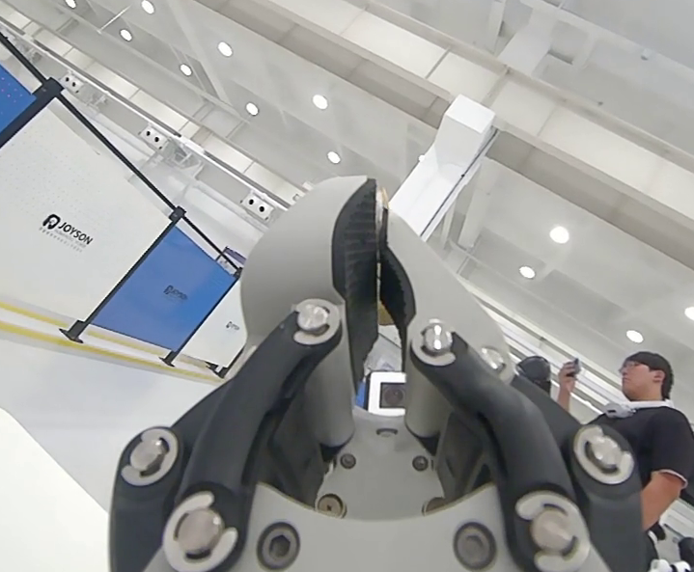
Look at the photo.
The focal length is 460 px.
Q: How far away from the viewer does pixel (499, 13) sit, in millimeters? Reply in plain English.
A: Looking through the camera, pixel (499, 13) is about 7088 millimeters away.
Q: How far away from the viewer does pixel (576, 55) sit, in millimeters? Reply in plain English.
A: Looking through the camera, pixel (576, 55) is about 6854 millimeters away.
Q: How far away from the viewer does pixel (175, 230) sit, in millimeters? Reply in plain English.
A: Looking through the camera, pixel (175, 230) is about 3613 millimeters away.
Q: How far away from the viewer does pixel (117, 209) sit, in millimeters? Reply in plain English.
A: Looking through the camera, pixel (117, 209) is about 3047 millimeters away.
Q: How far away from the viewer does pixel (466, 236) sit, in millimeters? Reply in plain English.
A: Looking through the camera, pixel (466, 236) is about 9526 millimeters away.
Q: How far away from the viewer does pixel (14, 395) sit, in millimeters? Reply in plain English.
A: Looking through the camera, pixel (14, 395) is about 2130 millimeters away.
